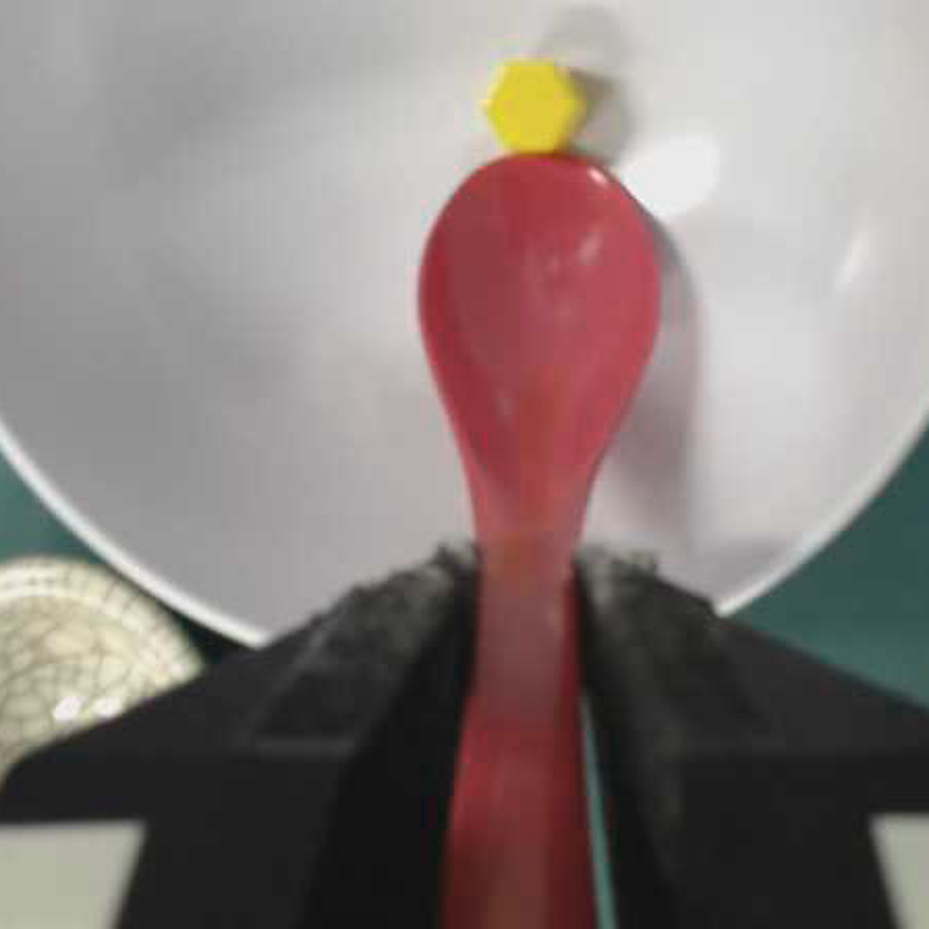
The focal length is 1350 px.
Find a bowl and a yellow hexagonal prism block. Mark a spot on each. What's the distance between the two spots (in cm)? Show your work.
Bowl: at (139, 312), depth ≈ 21.5 cm
Yellow hexagonal prism block: at (529, 108), depth ≈ 21.4 cm
Difference across the image ≈ 7.0 cm
Depth difference = 21.5 − 21.4 = 0.1 cm
Total distance = √(difference across the image² + depth difference²) = √(7.0² + 0.1²) = 7.0 cm
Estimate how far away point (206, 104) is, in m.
0.23
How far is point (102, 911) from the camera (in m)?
0.07
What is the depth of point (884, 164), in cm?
19.0
